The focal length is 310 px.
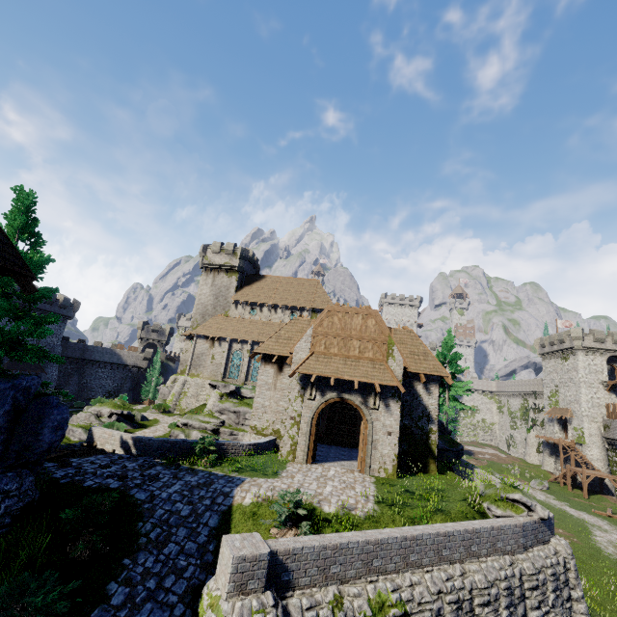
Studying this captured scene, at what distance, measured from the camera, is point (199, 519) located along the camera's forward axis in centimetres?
1014

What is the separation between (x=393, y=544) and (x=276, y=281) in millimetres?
41347

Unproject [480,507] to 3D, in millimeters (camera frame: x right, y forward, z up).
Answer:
(7883, 14133, -9120)

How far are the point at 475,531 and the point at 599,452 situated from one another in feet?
161

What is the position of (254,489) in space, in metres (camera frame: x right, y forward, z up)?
(-2.10, 11.91, -6.98)

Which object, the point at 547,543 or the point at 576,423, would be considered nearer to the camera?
the point at 547,543

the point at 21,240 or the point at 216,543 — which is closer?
the point at 216,543

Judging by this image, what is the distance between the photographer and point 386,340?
1806 cm

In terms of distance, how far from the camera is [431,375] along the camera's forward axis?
792 inches

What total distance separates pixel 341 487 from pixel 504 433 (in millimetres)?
78280

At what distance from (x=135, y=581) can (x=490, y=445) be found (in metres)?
85.9

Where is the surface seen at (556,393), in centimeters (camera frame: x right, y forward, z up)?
(4202, 5222, -1444)

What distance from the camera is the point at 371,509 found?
39.2 feet

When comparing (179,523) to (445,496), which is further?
(445,496)

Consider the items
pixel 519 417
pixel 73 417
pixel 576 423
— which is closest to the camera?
pixel 73 417

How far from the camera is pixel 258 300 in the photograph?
4519 cm

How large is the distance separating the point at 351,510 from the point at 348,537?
264cm

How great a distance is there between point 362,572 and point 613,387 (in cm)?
5764

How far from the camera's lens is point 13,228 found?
11391 mm

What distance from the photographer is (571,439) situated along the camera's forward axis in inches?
1880

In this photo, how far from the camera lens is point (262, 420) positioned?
20.7 m

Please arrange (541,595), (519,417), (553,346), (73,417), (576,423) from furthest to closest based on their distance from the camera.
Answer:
(519,417) > (553,346) > (576,423) > (73,417) > (541,595)

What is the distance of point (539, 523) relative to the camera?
1336 cm
